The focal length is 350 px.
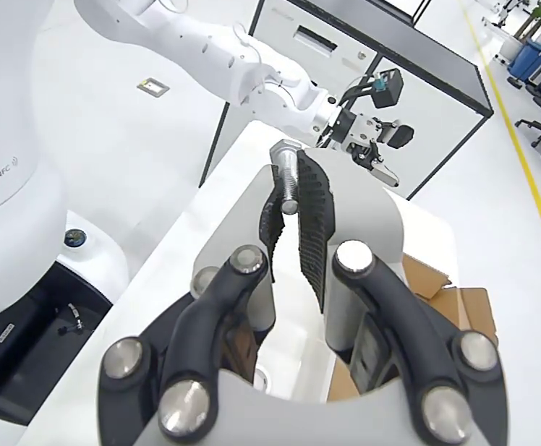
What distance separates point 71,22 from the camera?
6.120ft

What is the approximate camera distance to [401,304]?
0.248 feet

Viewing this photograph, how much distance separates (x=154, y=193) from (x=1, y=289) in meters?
0.958

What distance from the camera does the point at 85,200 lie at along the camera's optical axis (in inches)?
51.06

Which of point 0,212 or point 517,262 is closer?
point 0,212

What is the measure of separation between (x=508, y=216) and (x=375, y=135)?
7.590 ft

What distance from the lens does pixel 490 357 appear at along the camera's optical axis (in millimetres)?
69

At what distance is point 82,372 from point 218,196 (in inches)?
12.95

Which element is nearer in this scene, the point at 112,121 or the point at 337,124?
the point at 337,124

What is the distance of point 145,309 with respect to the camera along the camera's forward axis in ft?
1.707

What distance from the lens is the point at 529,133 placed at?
344.0 centimetres

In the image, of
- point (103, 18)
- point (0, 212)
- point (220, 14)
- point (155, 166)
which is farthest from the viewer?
point (220, 14)

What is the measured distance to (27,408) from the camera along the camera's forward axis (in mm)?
711

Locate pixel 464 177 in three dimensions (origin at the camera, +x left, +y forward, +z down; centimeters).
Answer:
(-140.9, 239.1, -31.9)

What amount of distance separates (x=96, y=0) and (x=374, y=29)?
730mm

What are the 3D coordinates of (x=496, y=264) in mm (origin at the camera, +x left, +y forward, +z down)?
(-1327, 1950, 265)

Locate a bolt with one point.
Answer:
[285,165]

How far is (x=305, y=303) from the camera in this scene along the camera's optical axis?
0.601 meters
